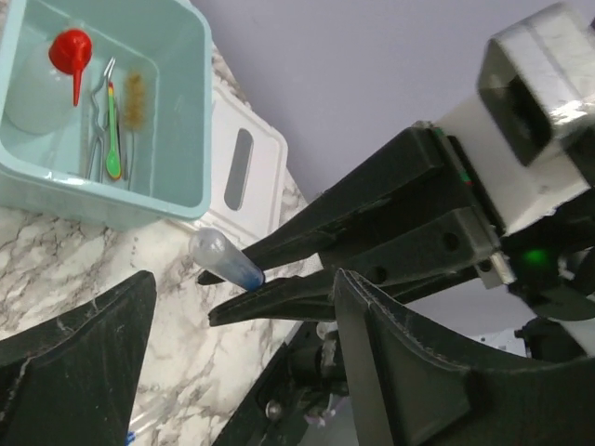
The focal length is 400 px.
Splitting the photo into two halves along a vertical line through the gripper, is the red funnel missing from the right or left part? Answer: right
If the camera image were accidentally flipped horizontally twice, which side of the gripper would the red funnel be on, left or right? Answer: left
